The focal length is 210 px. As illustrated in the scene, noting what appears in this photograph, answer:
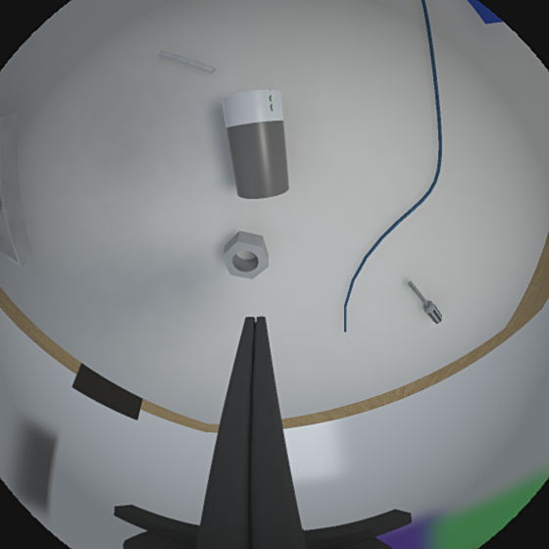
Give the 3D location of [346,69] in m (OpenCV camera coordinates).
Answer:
(0.046, -0.132, 0.085)

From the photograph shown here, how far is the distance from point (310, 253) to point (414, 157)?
0.12 m

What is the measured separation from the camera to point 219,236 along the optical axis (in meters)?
0.17

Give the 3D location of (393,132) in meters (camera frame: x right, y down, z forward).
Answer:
(0.086, -0.102, 0.112)

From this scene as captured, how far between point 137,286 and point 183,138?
0.521 feet

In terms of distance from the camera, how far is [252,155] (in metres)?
0.10

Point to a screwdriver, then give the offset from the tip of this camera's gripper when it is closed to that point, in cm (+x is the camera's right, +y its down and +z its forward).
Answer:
(427, 305), offset (20.4, 1.2, 10.2)

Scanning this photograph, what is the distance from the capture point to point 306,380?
1.168 feet

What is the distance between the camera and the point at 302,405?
47.1 cm

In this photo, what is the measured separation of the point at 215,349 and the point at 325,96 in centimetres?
30.1

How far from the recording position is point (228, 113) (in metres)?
0.09

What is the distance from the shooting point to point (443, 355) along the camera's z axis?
36.8 centimetres

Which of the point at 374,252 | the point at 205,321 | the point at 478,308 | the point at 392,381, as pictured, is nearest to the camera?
the point at 374,252

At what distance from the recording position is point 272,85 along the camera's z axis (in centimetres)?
9.5

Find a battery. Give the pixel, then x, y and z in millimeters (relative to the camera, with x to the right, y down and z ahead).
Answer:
(257, 143), at (-9, -67, 94)

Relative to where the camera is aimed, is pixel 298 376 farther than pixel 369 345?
Yes

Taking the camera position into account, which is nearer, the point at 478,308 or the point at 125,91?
the point at 125,91

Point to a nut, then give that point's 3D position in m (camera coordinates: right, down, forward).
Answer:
[243,264], at (-0.026, -0.009, 0.174)

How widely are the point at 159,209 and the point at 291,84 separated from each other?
132 millimetres

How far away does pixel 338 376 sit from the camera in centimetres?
35.6
